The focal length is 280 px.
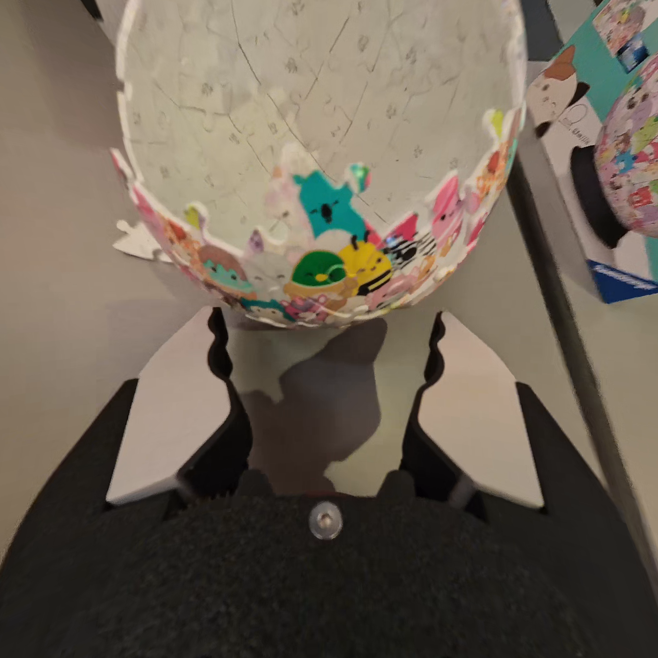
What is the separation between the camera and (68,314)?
0.464 ft

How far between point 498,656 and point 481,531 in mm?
15

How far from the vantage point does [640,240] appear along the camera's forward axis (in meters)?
0.190

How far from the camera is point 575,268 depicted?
21.8 cm

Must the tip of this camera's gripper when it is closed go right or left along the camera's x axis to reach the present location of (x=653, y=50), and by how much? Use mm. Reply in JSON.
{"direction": "right", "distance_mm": 193}

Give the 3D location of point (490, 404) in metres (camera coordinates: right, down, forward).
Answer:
(0.045, 0.021, 0.076)

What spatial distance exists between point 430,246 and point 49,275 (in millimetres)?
185

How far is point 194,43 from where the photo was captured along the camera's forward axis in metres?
0.086

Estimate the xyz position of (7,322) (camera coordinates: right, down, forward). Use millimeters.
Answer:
(-158, -3, 135)

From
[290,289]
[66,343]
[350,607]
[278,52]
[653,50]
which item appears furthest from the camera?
[653,50]

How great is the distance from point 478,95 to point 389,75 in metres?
0.042

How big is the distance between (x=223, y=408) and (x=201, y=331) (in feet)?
0.131

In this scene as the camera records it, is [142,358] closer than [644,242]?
Yes

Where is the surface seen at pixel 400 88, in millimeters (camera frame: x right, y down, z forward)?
(25, -86, 98)

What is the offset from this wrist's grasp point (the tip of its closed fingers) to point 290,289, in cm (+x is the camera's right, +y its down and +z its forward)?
(-1.0, 0.0, -7.0)

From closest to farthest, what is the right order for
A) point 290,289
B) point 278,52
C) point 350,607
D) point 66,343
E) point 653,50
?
point 350,607 < point 290,289 < point 278,52 < point 66,343 < point 653,50

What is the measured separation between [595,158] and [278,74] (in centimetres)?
23.6

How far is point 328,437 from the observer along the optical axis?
0.159m

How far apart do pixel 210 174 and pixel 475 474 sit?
0.110 m

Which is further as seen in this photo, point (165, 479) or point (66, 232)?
point (66, 232)

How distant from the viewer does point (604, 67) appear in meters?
0.185

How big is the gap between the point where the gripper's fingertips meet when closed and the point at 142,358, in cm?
10.1

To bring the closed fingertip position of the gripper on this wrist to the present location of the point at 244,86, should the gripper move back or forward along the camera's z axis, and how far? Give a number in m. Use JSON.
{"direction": "back", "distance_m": 0.043}

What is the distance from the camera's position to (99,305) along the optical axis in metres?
0.145

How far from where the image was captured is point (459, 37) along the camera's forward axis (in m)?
0.080

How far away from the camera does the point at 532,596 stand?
41mm

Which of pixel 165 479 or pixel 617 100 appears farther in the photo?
pixel 617 100
